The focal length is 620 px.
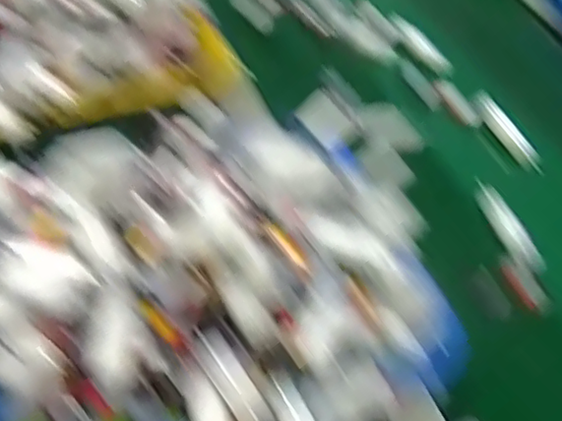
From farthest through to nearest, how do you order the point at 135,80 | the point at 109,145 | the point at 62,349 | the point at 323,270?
the point at 135,80
the point at 109,145
the point at 323,270
the point at 62,349

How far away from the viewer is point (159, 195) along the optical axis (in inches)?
15.88

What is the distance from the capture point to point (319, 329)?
401mm

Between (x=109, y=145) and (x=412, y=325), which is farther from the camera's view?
(x=109, y=145)

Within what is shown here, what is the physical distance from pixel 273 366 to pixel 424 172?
0.296 metres

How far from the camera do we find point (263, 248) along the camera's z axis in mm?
412

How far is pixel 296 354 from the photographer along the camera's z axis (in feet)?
1.288

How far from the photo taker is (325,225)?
420 millimetres

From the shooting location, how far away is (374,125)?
2.056 feet

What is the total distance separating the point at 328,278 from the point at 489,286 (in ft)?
0.498

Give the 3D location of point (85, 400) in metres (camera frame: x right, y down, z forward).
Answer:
(-0.120, 0.117, 0.383)

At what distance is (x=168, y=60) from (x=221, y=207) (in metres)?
0.264

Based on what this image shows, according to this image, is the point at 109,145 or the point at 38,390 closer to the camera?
the point at 38,390

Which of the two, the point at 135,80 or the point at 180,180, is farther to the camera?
the point at 135,80

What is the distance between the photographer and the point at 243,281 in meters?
0.403

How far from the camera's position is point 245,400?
15.20 inches

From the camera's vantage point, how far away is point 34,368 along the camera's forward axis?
0.388 m

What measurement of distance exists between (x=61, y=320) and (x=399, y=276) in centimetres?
22.1

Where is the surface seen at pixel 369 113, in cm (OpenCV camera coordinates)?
(9.1, -9.9, 63.5)

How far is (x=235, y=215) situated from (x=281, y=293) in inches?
2.33

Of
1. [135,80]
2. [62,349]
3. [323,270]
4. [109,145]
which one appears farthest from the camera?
[135,80]

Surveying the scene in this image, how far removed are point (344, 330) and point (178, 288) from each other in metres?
0.113

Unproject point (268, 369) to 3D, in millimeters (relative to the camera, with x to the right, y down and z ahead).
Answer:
(-8, 100, 391)
